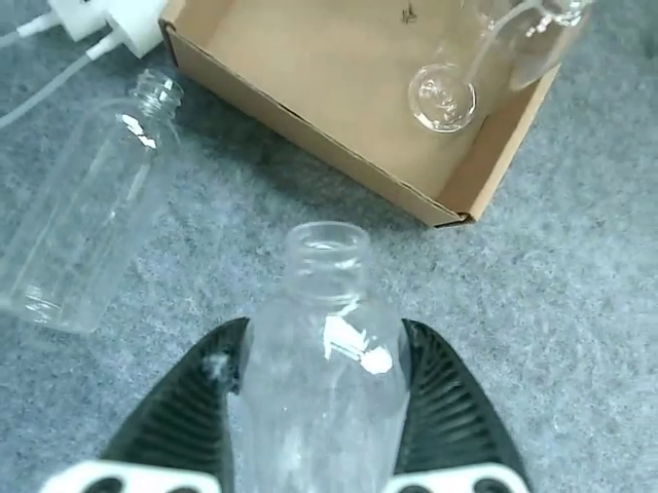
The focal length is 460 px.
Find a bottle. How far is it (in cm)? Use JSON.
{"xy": [74, 243], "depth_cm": 20.7}
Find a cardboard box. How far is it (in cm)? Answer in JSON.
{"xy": [321, 69], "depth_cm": 23.3}
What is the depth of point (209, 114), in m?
0.222
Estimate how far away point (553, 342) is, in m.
0.249
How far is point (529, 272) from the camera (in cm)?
24.9
